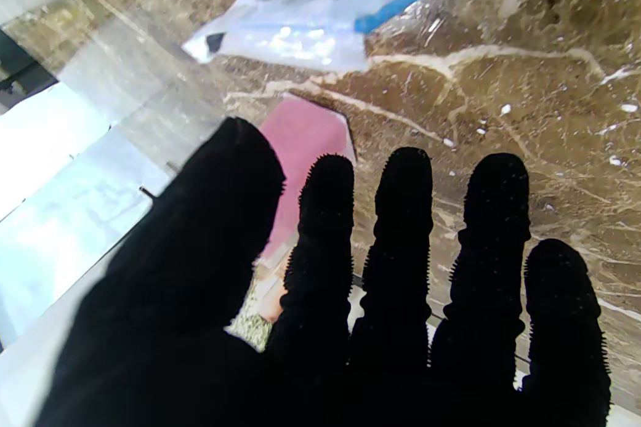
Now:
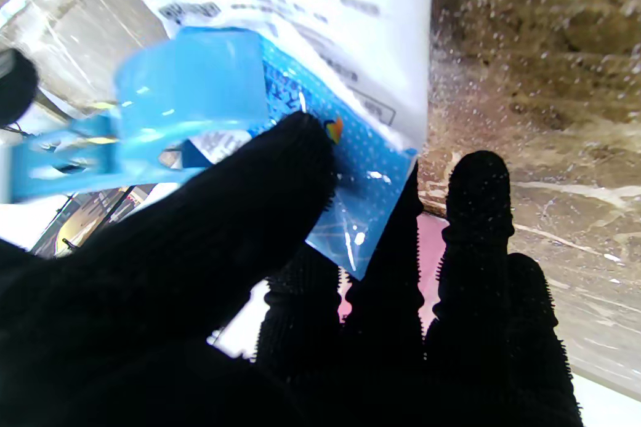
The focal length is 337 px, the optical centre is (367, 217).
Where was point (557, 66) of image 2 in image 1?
out of view
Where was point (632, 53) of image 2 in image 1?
out of view
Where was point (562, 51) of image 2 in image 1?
out of view
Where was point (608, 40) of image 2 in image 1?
out of view
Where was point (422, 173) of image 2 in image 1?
hidden
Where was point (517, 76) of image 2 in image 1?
out of view
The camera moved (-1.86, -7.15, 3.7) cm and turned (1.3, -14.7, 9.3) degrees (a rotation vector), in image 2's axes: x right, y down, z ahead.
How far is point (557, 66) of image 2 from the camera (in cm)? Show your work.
Match in image 1: out of view, so can't triangulate
Depth by eye: about 8.2 cm
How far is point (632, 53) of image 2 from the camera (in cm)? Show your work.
Match in image 1: out of view, so can't triangulate
Depth by eye: about 7.1 cm
